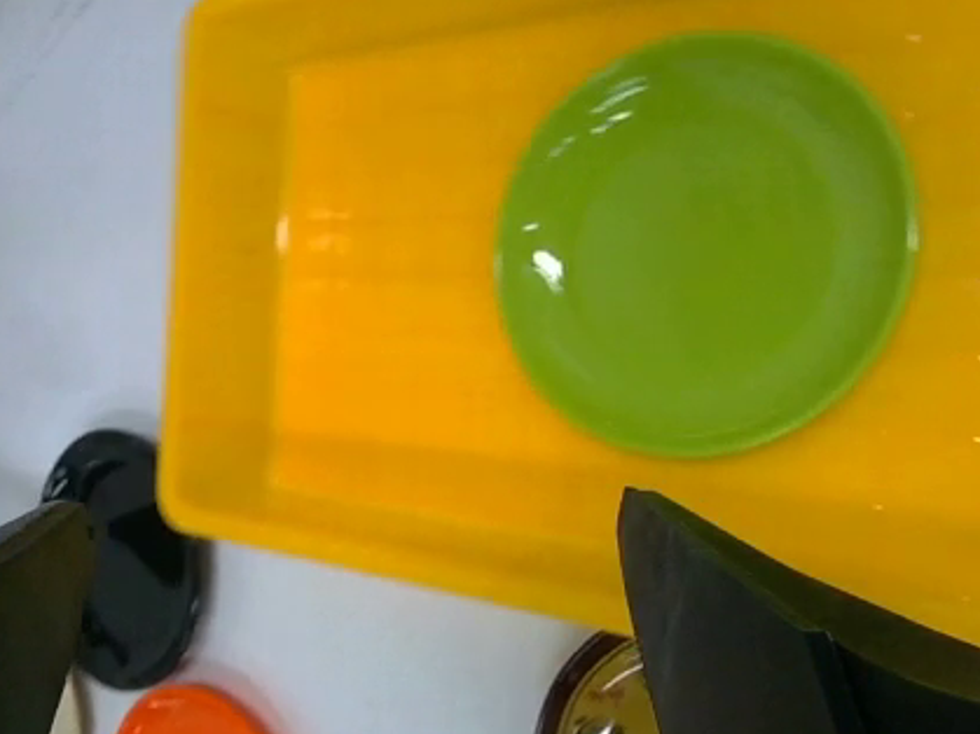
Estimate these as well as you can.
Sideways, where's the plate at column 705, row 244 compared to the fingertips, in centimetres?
Approximately 12.0 cm right.

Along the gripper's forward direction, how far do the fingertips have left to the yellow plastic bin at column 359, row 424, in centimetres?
18.9 cm more.

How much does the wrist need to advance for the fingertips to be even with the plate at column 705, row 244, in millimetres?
The plate at column 705, row 244: 172 mm.

